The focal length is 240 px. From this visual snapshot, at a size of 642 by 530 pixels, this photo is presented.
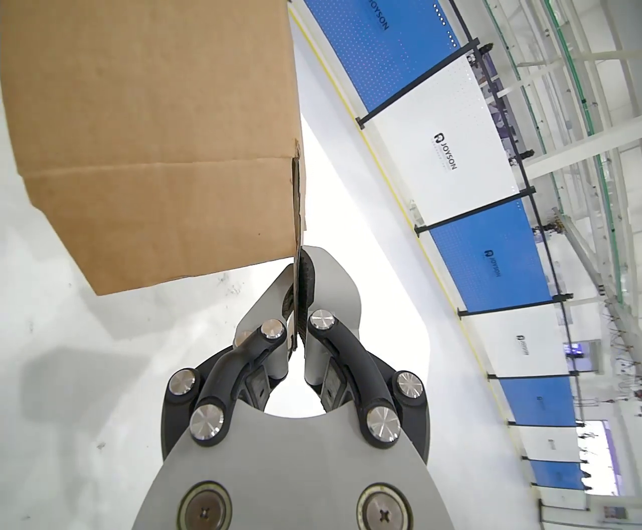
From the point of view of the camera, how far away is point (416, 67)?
6.991 ft

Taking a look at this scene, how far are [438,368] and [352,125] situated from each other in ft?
8.02

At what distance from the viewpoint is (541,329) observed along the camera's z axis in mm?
2945

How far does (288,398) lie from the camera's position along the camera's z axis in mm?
237

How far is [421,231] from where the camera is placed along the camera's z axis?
2.95 m

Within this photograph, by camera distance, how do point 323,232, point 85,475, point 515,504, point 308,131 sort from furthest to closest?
point 515,504
point 308,131
point 323,232
point 85,475

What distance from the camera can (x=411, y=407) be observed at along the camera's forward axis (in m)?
0.07

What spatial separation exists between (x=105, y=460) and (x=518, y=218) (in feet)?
11.15

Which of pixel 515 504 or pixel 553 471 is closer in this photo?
pixel 515 504

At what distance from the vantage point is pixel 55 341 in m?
0.14

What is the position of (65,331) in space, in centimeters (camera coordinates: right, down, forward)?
(-14.8, 4.3, 14.2)

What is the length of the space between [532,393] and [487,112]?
155.92 inches

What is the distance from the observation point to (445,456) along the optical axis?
187.1 cm

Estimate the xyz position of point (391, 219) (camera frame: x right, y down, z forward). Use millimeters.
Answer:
(799, -391, 2364)

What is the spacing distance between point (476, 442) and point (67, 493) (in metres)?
3.51

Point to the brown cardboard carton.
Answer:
(150, 126)

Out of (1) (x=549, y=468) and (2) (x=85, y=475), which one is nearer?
(2) (x=85, y=475)

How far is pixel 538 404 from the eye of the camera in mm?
3368
